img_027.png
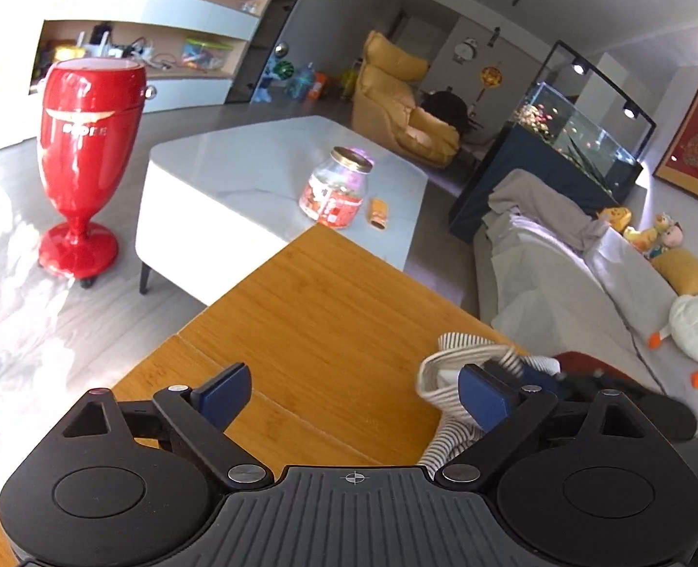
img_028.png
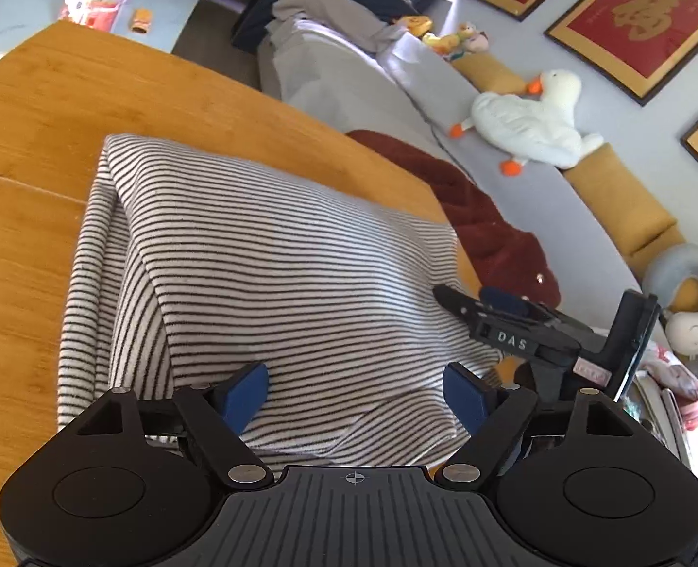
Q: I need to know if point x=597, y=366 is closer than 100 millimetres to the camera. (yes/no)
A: no
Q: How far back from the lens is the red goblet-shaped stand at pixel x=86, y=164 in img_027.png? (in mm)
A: 599
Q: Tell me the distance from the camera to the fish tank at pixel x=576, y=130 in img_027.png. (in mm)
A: 1956
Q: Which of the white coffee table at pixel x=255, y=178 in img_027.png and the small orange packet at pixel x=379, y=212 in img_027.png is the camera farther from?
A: small orange packet
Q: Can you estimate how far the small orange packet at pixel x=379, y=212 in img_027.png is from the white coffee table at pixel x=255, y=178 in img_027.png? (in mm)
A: 311
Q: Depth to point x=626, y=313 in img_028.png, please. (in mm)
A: 199
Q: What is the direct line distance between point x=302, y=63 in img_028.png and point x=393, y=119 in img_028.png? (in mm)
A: 441
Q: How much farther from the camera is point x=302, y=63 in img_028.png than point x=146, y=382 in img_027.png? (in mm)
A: 970
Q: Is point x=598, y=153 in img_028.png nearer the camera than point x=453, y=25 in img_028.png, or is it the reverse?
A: point x=598, y=153 in img_028.png
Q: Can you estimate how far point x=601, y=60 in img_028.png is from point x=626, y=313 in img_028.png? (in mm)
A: 1615
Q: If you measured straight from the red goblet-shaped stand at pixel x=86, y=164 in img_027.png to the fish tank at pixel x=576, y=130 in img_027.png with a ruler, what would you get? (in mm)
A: 2625
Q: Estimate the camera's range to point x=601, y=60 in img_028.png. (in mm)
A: 1077
